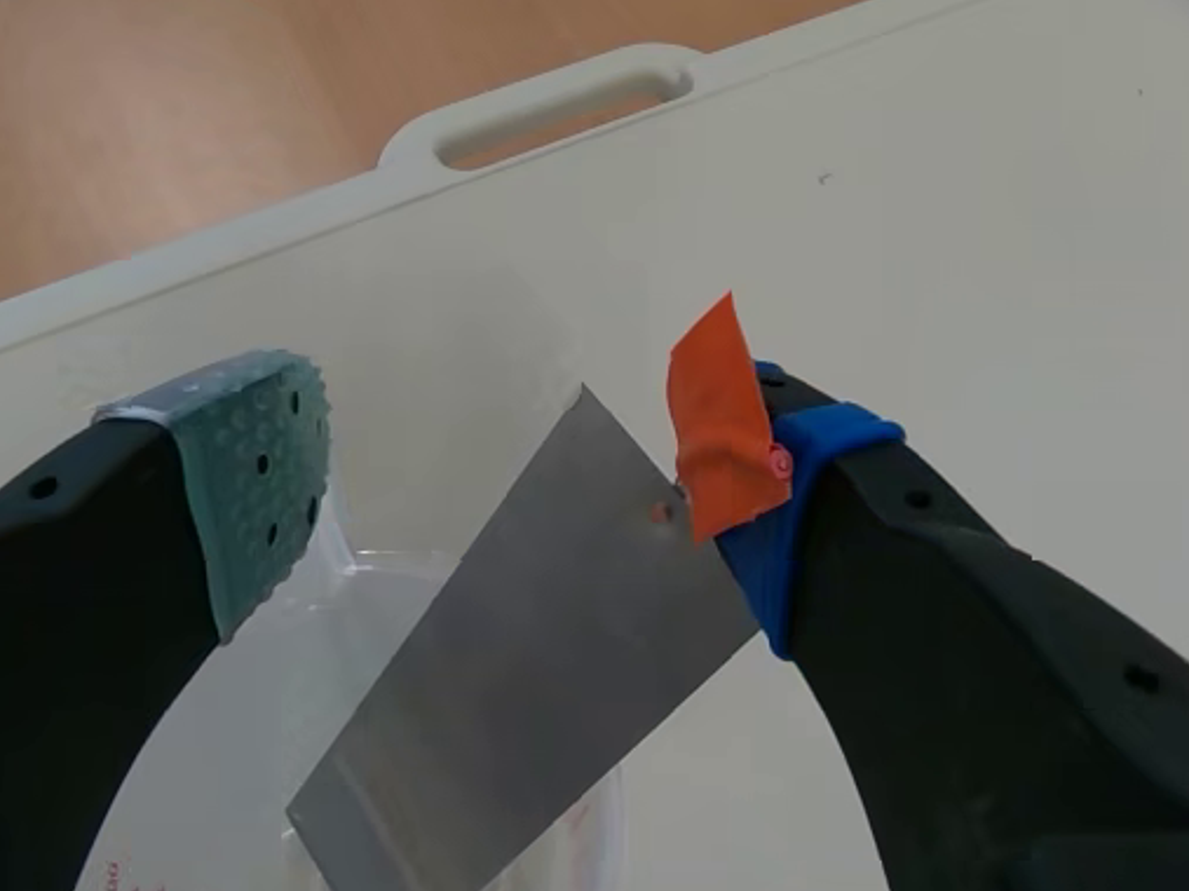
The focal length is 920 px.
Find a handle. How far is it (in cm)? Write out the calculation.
Pixel: (496, 116)
Endpoints: (382, 155), (699, 58)
Size in pixels = sqrt((699 - 382)^2 + (155 - 58)^2) = 332 px
Real size ≈ 13.0 cm
Depth = focal length * real size / size in pixels = 920 * 13.0 / 332 = 36.0 cm
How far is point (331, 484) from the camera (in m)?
0.271
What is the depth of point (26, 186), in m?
0.602
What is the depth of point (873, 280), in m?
0.318
